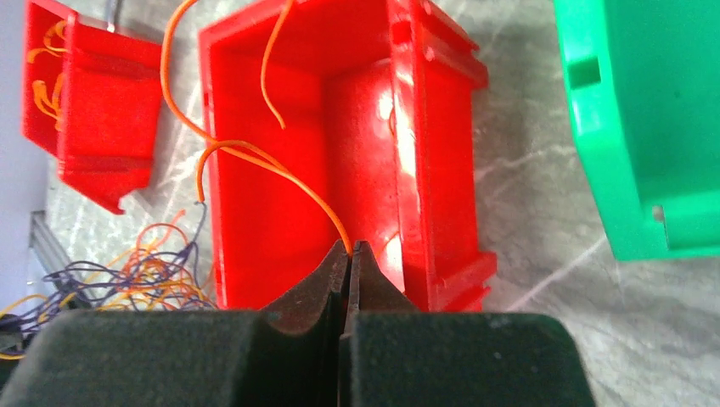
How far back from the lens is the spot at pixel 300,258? About 0.218 meters.
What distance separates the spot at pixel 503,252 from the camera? About 0.181 meters.
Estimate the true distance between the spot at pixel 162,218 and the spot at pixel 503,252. About 0.338 meters.
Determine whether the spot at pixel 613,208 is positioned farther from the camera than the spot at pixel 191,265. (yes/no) No.
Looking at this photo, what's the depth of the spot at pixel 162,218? About 0.376 meters.
